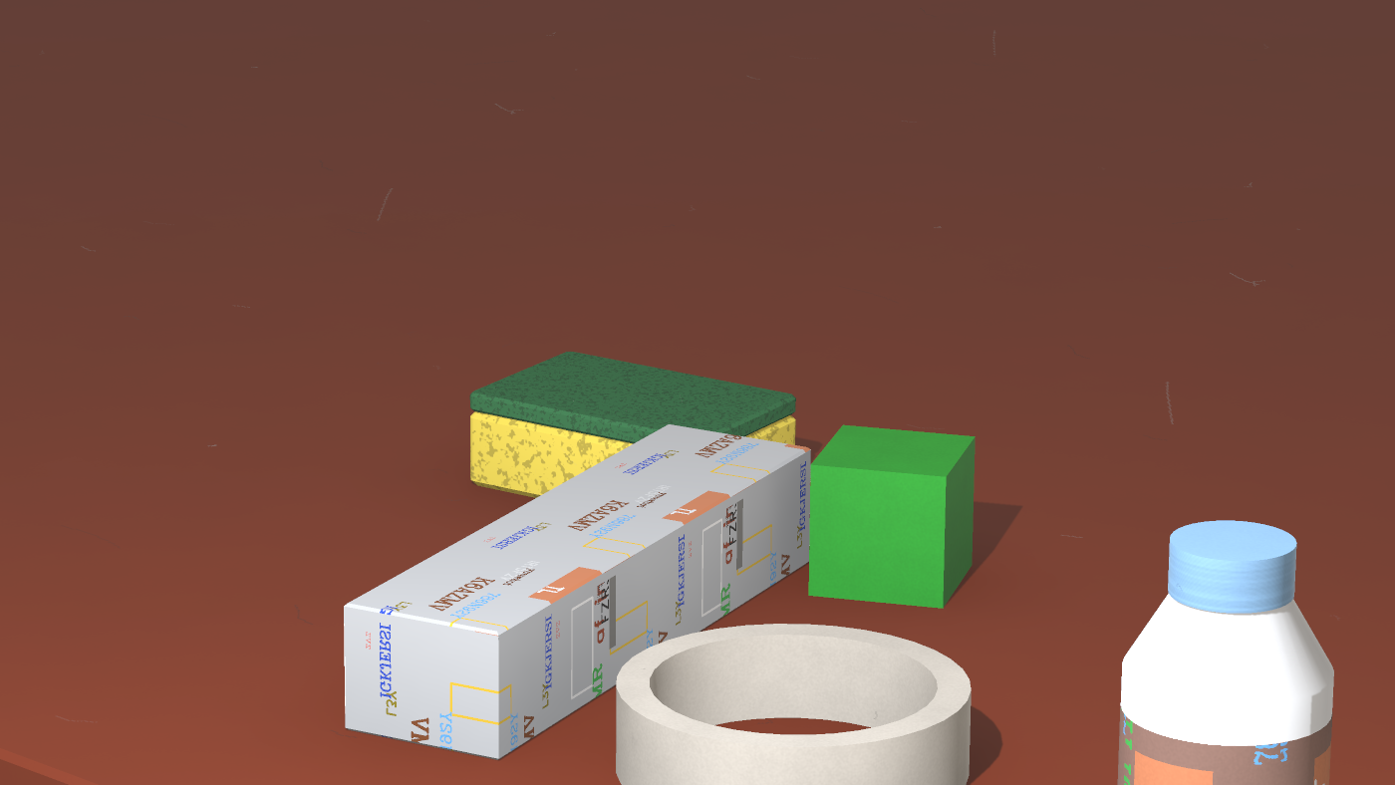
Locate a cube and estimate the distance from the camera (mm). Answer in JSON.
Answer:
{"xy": [891, 516], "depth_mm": 1483}

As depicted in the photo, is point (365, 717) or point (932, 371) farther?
point (932, 371)

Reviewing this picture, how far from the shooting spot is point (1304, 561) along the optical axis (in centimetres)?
153.0

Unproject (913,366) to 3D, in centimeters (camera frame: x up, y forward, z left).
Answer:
(0.9, 171.9, -7.2)

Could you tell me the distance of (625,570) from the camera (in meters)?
1.417

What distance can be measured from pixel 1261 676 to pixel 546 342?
570 mm

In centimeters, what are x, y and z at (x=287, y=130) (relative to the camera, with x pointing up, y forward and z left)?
(10.3, 201.8, 16.1)

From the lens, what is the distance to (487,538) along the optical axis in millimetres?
1430

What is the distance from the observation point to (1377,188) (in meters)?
1.946

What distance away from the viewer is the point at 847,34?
218.4cm

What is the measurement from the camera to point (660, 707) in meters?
1.339

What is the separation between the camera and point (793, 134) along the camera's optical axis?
6.618 ft

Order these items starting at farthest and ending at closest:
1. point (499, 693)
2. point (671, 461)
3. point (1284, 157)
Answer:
point (1284, 157) → point (671, 461) → point (499, 693)

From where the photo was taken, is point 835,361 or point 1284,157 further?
point 1284,157

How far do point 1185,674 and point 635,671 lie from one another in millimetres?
202

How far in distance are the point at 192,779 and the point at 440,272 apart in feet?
1.621

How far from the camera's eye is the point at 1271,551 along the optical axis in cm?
121.4
